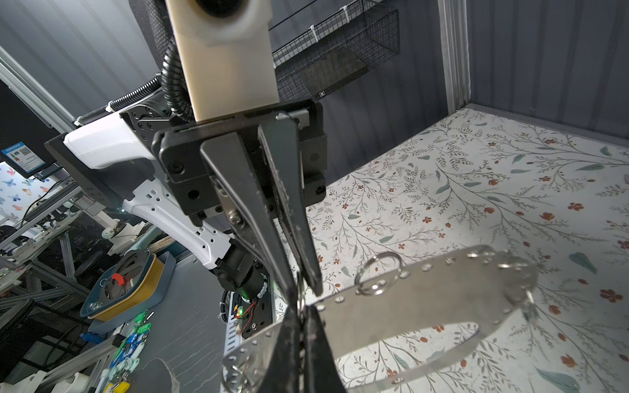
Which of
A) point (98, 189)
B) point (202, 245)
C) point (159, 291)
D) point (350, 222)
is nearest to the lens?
point (98, 189)

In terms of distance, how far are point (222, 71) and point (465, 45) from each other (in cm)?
80.2

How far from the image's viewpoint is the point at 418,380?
30.0cm

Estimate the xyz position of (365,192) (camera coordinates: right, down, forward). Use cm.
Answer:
(17.5, 0.2, 61.8)

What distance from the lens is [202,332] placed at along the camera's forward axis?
0.53 m

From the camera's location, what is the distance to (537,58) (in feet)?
1.61

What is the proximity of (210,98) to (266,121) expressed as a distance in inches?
1.39

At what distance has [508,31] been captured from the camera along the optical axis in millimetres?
519

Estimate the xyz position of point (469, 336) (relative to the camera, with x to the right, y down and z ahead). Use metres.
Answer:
(0.232, 0.189, 0.307)

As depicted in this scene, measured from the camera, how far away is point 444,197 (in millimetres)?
486

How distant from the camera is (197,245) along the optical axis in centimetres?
43.4

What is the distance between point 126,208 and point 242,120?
380 millimetres

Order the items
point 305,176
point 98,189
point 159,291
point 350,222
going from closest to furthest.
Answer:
1. point 305,176
2. point 98,189
3. point 350,222
4. point 159,291

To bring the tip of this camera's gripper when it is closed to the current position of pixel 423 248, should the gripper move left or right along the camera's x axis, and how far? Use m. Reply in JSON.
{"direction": "right", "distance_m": 0.235}

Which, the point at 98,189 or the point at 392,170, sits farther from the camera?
the point at 392,170

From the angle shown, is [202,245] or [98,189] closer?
[98,189]

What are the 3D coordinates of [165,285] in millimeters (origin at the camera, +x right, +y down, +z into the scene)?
(-453, 290, 726)

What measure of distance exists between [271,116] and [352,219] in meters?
0.47

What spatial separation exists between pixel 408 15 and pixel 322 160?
682 millimetres

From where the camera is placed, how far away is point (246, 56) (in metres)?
0.11

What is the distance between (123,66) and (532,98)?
1.00 meters

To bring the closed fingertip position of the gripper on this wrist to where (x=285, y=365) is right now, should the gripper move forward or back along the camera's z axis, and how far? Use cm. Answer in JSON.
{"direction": "back", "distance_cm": 3.3}

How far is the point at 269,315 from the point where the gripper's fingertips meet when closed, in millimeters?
432

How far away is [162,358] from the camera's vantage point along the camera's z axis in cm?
52.9

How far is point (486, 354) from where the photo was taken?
11.29 inches

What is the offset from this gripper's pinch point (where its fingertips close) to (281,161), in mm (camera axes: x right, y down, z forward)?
(-9, -64, 11)

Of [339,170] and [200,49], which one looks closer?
[200,49]
